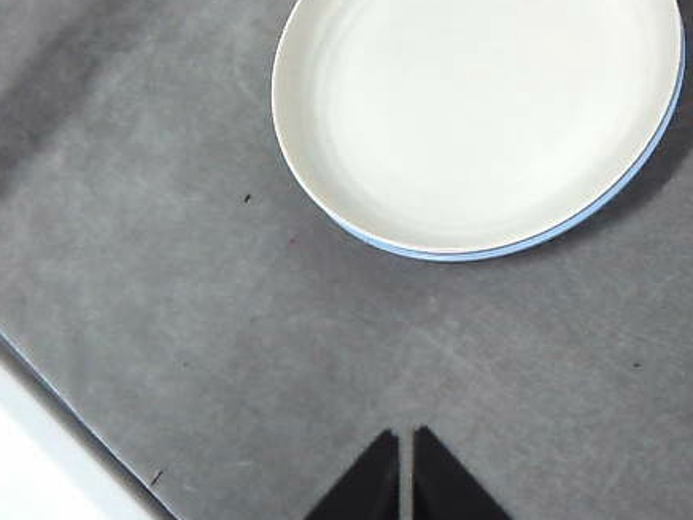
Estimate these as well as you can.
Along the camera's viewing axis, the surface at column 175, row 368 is 39.4 centimetres out.
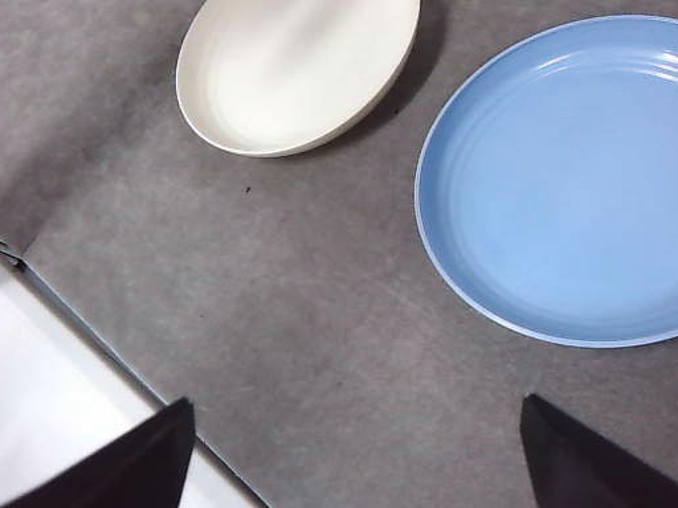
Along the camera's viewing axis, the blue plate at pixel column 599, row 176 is 34.2 centimetres out.
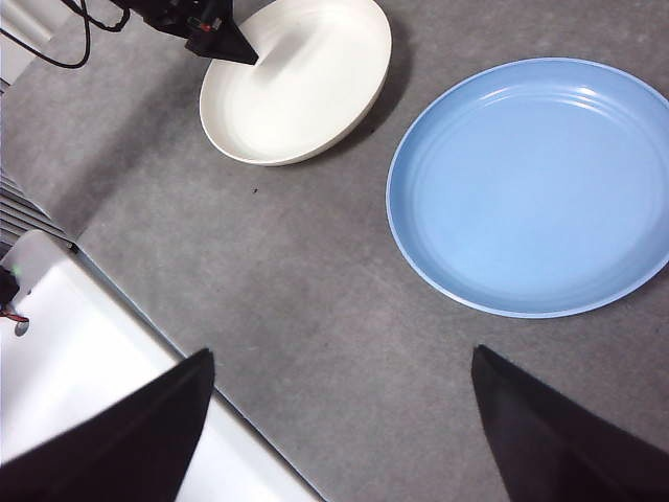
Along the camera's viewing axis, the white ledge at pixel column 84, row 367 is 43.4 centimetres out.
